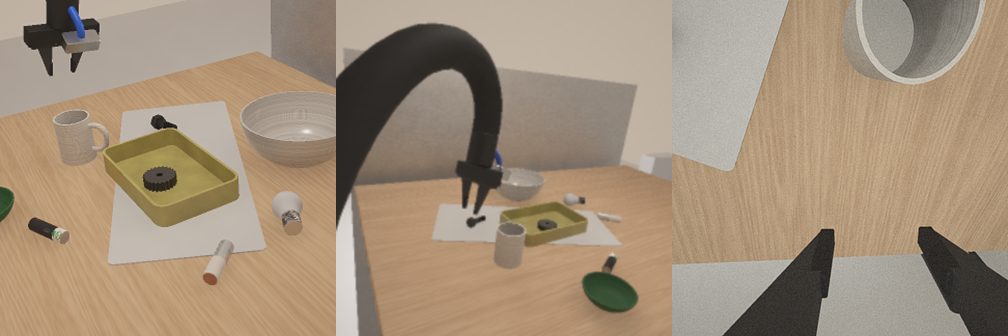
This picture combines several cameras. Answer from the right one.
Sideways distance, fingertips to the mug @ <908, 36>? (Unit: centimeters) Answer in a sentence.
The left-right offset of the mug @ <908, 36> with respect to the end effector is 3.8 centimeters to the right.
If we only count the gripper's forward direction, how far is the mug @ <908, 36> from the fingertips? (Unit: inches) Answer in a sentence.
In the pointing direction, the distance still to close between the jaws and the mug @ <908, 36> is 4.3 inches.
